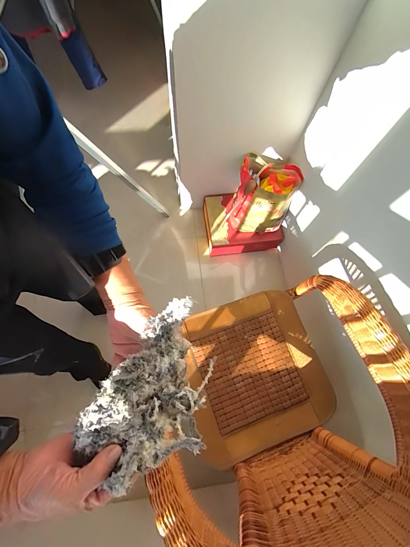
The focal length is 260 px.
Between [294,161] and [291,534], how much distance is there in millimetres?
1146

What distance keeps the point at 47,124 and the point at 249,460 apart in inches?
34.03

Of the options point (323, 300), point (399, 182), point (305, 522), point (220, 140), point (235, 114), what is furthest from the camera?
point (220, 140)

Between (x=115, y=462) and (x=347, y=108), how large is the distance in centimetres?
102.7

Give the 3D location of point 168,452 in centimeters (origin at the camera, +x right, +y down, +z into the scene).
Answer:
(-4.3, 20.7, 29.8)

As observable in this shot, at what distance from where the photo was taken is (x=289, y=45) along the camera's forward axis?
0.769m

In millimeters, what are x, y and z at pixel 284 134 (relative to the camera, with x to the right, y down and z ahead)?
(319, -558, 1038)

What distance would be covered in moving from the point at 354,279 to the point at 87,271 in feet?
2.425

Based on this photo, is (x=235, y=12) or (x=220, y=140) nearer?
(x=235, y=12)

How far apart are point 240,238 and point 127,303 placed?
931mm

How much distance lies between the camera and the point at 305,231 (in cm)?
105.6

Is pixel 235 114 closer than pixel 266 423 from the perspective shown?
No

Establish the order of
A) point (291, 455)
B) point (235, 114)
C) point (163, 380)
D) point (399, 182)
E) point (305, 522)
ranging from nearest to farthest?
point (163, 380)
point (305, 522)
point (399, 182)
point (291, 455)
point (235, 114)

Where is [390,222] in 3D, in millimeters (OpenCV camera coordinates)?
(451, -125, 628)

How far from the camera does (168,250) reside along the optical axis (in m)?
1.436

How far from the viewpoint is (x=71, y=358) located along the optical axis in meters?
0.850

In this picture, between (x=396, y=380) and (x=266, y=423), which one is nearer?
(x=396, y=380)

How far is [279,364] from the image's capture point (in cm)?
82.1

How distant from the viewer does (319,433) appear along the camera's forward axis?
2.363 ft

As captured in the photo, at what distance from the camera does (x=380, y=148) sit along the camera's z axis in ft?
2.152

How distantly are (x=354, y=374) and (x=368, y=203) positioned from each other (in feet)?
1.850

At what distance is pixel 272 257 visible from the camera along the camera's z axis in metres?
1.405

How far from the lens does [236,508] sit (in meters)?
0.994
